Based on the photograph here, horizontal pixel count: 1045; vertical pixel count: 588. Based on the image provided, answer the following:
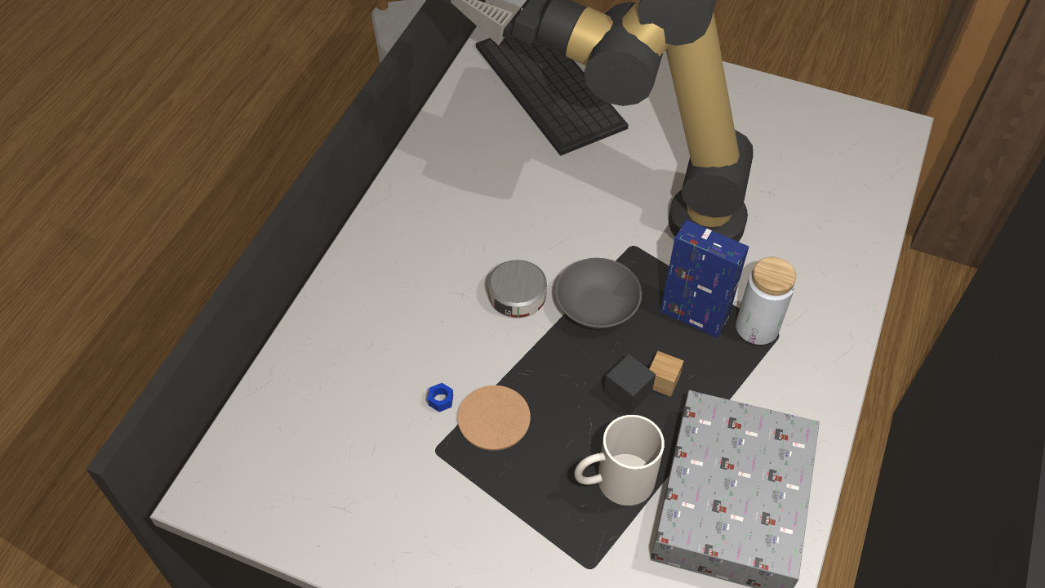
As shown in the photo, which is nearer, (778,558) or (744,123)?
(778,558)

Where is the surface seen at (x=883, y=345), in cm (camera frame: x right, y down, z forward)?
(88.5, 12.7, 256.0)

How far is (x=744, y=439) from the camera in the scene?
4.371ft

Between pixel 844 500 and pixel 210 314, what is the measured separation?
5.021 feet

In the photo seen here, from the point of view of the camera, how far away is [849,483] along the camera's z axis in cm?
234.1

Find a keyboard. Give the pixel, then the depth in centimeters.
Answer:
[552,93], 176.9 centimeters

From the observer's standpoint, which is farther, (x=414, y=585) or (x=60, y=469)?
(x=60, y=469)

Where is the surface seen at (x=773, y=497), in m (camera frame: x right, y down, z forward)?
(0.309, 0.250, 1.285)

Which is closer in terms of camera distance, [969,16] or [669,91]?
[669,91]

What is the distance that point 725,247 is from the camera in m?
1.374

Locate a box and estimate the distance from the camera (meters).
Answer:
[738, 493], 1.288 meters

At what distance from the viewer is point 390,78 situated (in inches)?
65.68

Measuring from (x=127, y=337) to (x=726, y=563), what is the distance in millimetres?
1801

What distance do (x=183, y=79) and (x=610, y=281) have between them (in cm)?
203.0

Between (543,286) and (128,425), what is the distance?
58.6 cm

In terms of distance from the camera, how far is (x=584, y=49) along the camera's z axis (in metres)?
1.327

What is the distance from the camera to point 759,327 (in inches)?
57.13

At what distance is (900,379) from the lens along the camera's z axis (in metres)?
2.504

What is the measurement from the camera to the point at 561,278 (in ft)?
4.973
